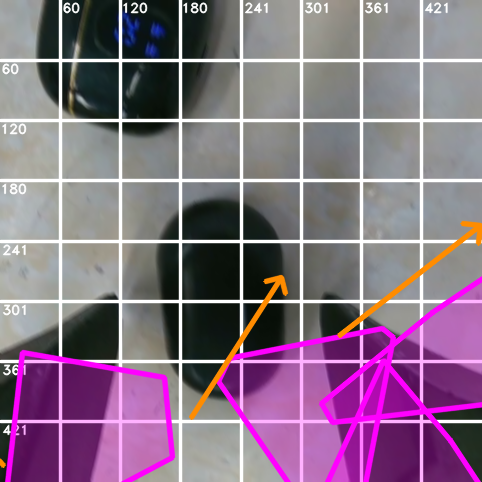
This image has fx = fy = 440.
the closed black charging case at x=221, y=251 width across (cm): 3.8
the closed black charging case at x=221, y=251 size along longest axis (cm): 6.4
